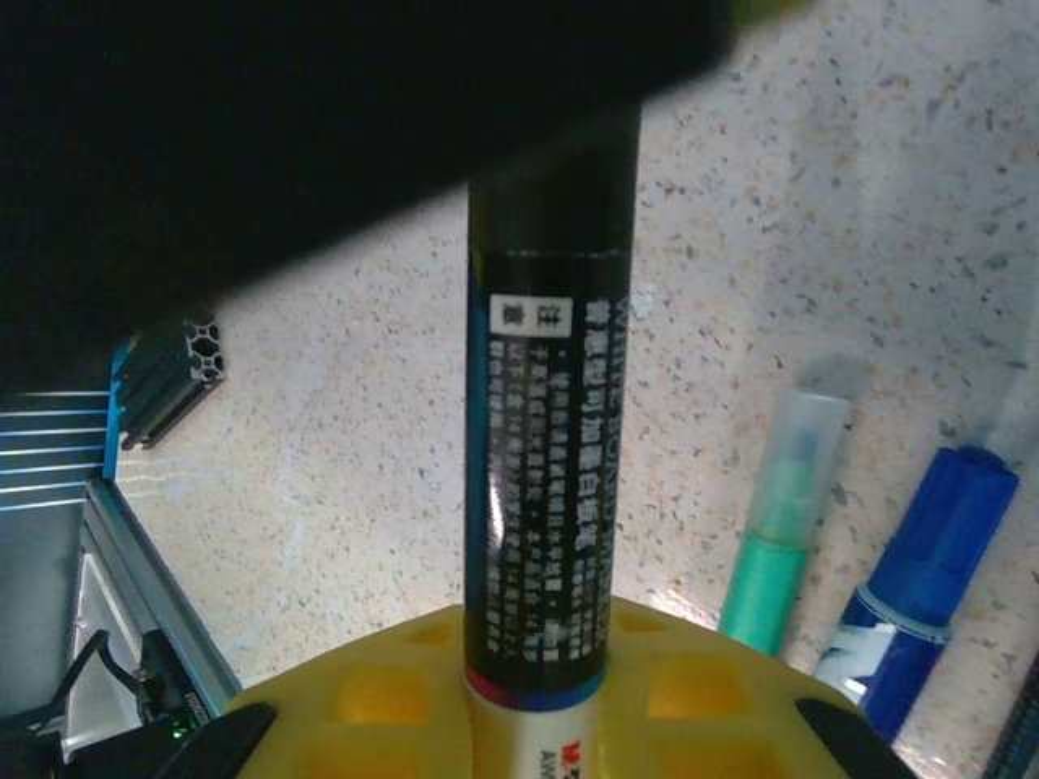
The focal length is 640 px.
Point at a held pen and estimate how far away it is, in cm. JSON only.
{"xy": [549, 406], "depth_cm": 5.8}
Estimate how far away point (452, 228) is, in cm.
24.0
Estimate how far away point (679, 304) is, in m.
0.175
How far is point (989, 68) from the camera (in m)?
0.127
